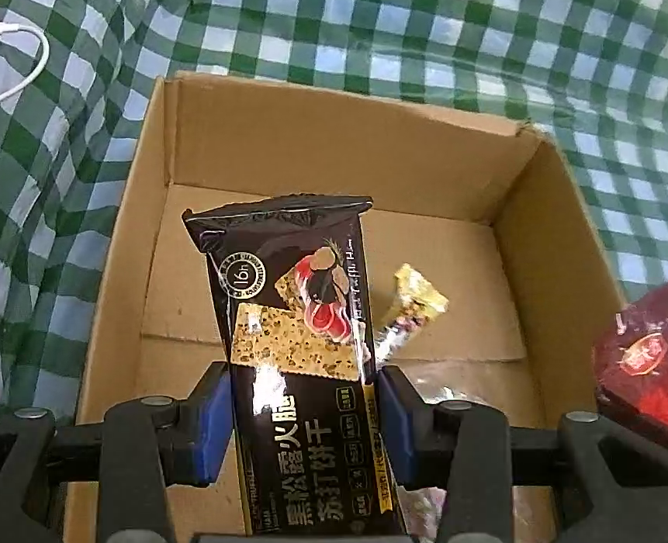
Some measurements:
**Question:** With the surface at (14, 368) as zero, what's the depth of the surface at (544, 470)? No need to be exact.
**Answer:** -230 mm

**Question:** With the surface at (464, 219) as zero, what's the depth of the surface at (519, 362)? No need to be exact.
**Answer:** -74 mm

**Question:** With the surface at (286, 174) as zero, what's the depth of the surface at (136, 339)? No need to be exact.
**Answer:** -90 mm

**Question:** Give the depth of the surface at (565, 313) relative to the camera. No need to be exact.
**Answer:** 365 mm

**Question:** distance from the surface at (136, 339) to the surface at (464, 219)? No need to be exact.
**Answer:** 277 mm

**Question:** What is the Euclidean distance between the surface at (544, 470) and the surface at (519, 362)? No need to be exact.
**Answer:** 319 mm

